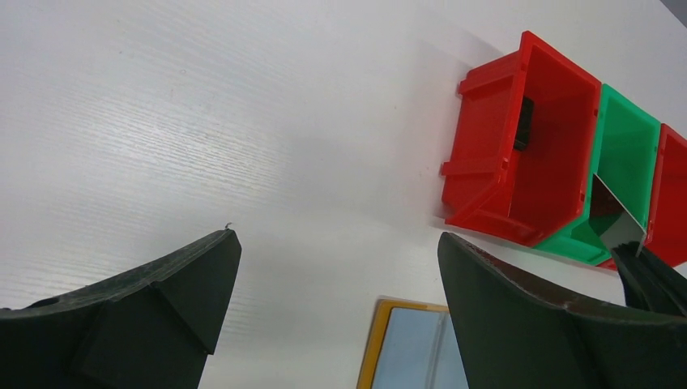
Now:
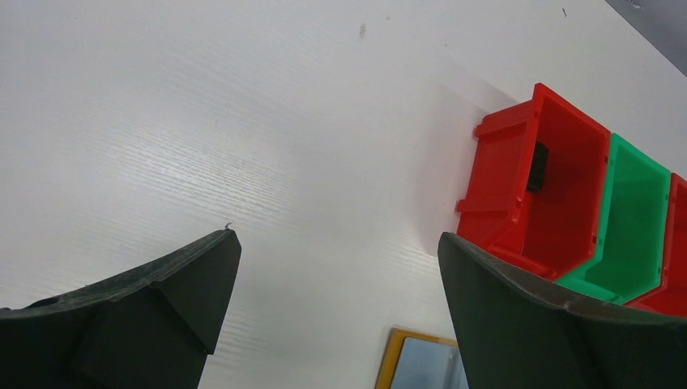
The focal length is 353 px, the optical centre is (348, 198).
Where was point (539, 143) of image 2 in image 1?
[525, 97]
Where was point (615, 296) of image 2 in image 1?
[601, 252]
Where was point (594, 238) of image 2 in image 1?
[582, 196]
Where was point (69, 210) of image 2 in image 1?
[8, 201]
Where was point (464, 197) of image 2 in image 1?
[448, 159]
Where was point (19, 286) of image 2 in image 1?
out of view
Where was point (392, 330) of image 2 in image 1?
[379, 301]
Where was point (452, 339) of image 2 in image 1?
[441, 306]
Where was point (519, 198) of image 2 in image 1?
[506, 159]
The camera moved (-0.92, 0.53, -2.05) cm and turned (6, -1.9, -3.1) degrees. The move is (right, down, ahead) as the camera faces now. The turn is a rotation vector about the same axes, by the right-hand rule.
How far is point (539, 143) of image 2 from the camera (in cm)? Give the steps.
Match in image 1: (525, 97)
Lens distortion: small
Without the rotation = (525, 97) rotated by (-6, 1.9, 3.1) degrees = (540, 144)
Disparity in x = 540 - 539 = 1 px, too small to triangulate
Estimated depth: about 41.6 cm
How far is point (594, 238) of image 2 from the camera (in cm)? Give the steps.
Match in image 1: (582, 196)
Lens distortion: small
Without the rotation = (582, 196) rotated by (-6, 1.9, 3.1) degrees = (600, 247)
Disparity in y = 247 - 238 = 9 px, too small to triangulate
Estimated depth: about 34.9 cm
